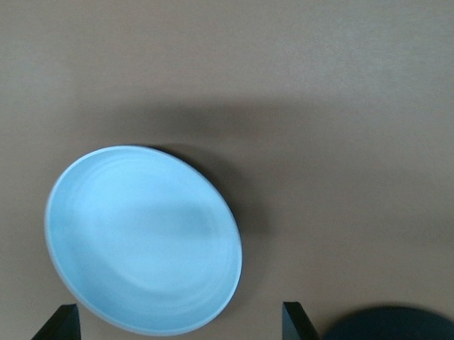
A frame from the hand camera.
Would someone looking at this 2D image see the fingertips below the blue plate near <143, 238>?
Yes.
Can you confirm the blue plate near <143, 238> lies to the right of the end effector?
No.
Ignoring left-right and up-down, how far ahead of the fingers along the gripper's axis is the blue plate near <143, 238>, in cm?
18.6
